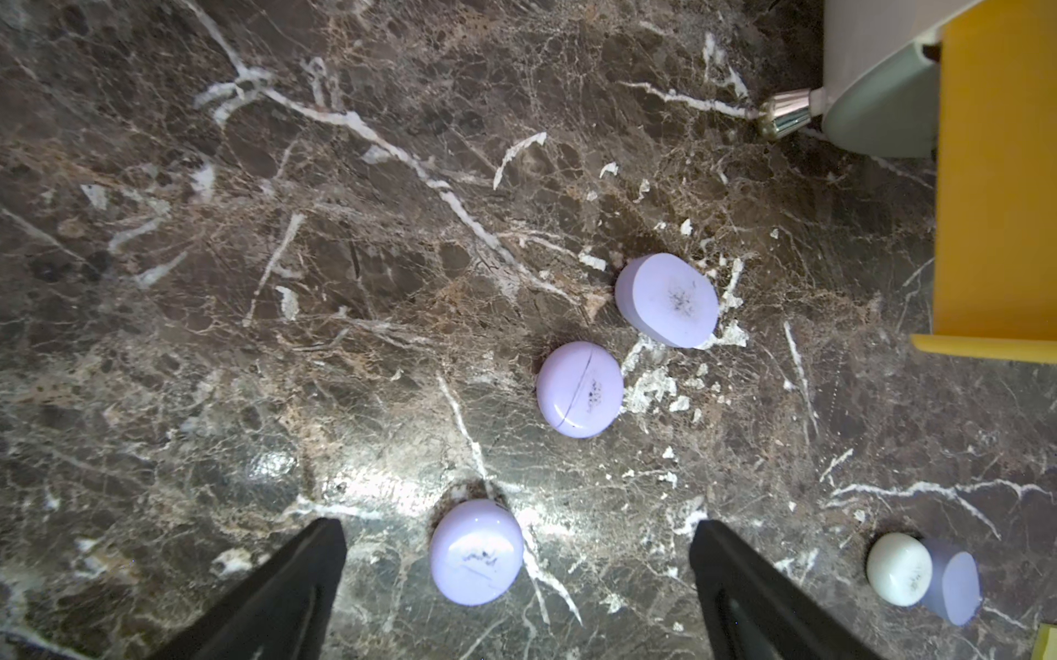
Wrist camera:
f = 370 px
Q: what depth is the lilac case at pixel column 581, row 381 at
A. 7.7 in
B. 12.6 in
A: A. 7.7 in
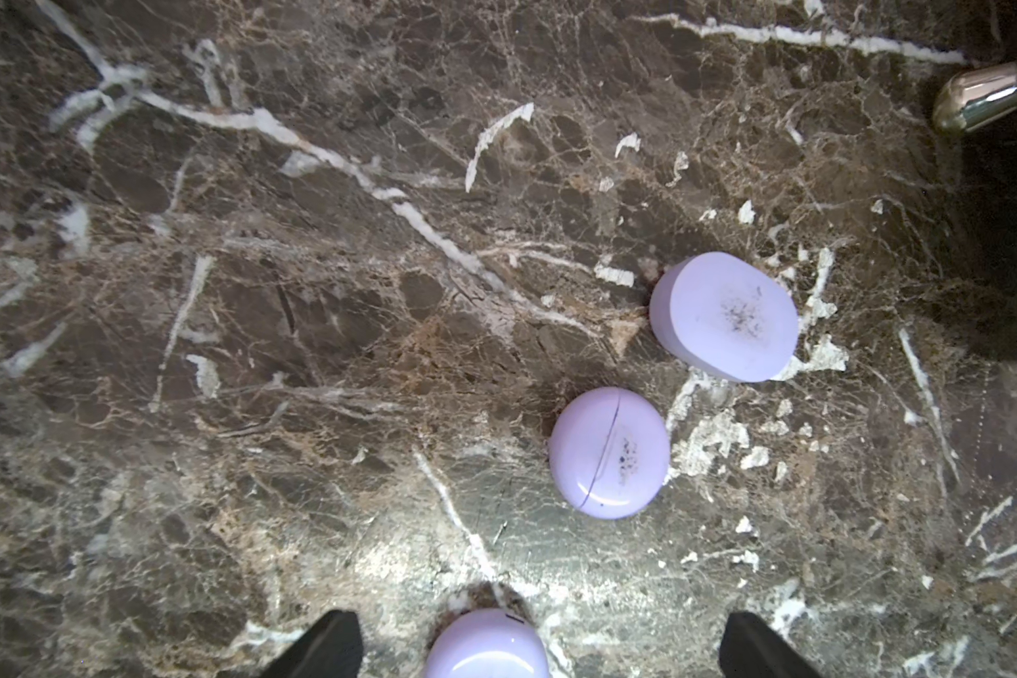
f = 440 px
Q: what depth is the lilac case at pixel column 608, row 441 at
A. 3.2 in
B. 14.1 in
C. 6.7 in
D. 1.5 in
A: C. 6.7 in
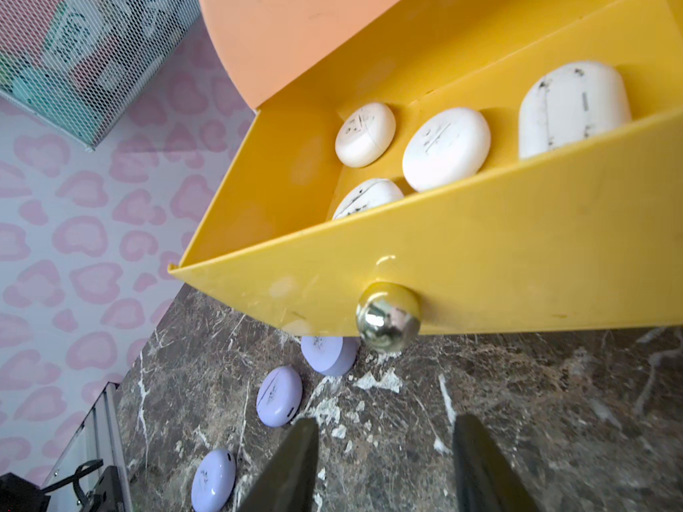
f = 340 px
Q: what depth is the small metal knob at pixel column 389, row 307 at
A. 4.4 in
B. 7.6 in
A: A. 4.4 in
